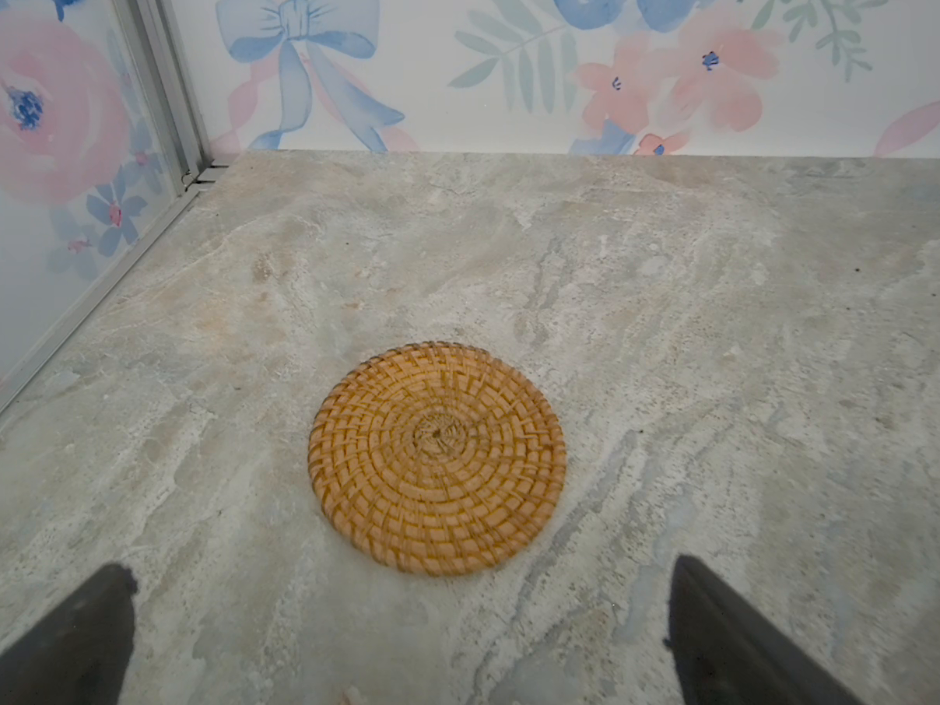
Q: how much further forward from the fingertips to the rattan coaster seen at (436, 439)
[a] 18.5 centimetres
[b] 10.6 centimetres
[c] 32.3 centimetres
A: [b] 10.6 centimetres
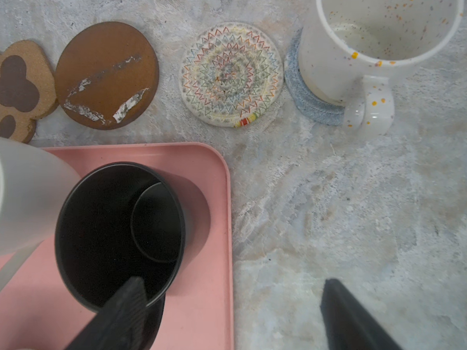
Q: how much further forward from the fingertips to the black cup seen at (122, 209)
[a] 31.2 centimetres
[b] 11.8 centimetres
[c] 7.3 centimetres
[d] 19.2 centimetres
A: [b] 11.8 centimetres
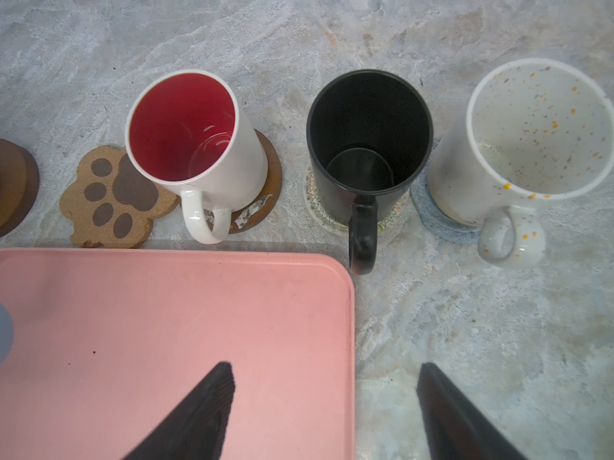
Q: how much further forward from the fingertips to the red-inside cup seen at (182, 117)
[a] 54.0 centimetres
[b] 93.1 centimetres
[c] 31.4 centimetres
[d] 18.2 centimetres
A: [d] 18.2 centimetres
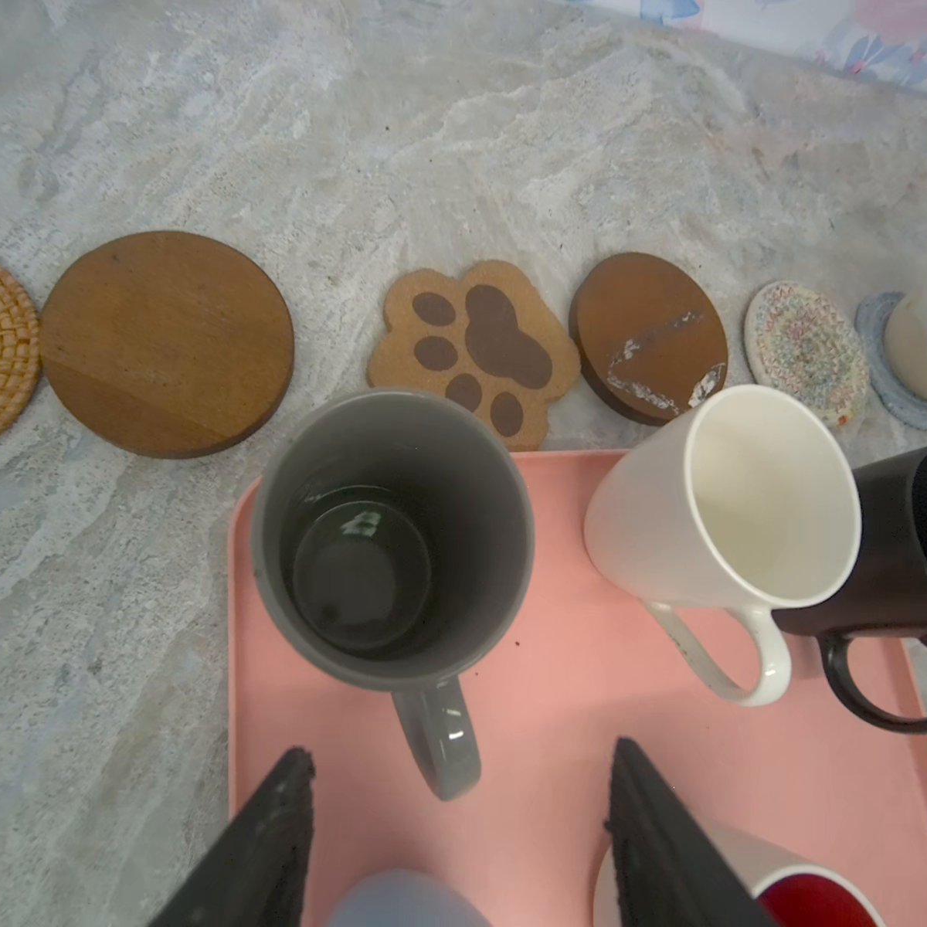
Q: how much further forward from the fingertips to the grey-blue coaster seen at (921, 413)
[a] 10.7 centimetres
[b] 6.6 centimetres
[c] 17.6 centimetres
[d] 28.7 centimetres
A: [d] 28.7 centimetres
